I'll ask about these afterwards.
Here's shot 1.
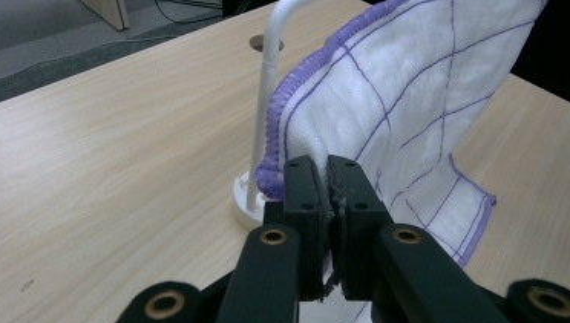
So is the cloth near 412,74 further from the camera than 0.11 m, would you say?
yes

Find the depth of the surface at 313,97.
approx. 0.138 m

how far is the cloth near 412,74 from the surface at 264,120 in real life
approx. 0.089 m

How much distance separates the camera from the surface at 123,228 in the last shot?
approx. 0.267 m

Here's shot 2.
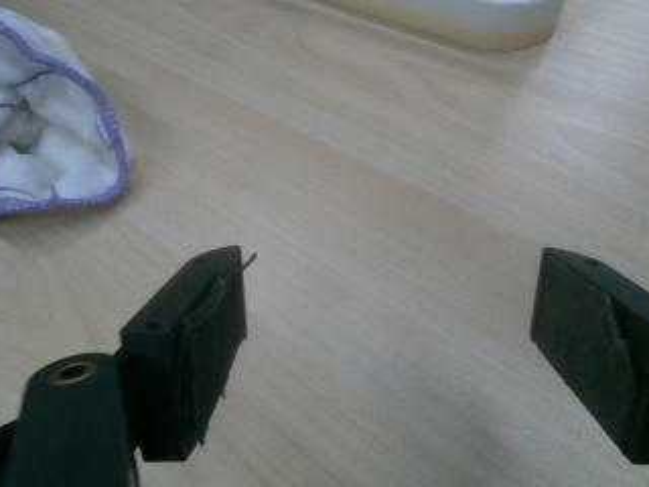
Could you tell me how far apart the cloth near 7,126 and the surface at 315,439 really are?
approx. 0.180 m

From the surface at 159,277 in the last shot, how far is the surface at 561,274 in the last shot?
approx. 0.138 m

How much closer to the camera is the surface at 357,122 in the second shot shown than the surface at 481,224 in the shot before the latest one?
0.098 m

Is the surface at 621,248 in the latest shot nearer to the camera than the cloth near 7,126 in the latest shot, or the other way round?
the surface at 621,248 in the latest shot

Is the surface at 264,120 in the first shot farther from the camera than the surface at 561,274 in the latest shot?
yes

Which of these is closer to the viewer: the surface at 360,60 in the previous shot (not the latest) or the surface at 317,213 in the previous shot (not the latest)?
the surface at 317,213 in the previous shot (not the latest)

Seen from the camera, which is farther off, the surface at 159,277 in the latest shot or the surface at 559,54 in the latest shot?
the surface at 559,54 in the latest shot

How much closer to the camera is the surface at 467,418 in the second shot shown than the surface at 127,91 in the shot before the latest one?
0.243 m

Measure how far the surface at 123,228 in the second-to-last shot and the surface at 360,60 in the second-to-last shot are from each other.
approx. 0.221 m

